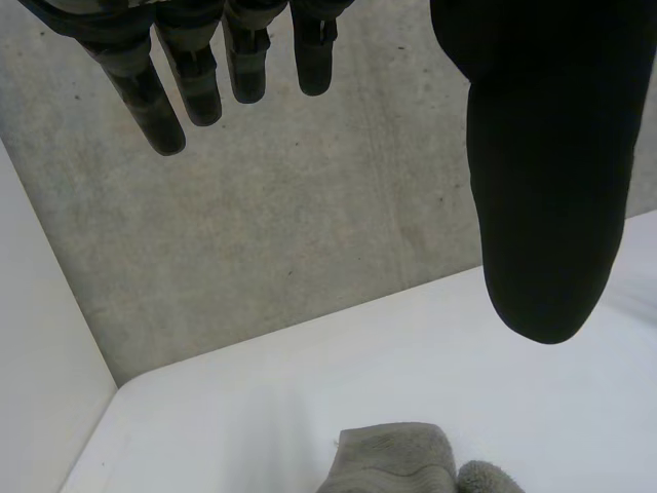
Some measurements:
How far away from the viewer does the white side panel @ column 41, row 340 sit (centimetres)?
around 55.5 centimetres
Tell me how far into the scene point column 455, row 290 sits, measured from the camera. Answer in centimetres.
around 74.2 centimetres
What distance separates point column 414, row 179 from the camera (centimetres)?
around 73.6 centimetres
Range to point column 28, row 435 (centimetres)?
around 47.8 centimetres
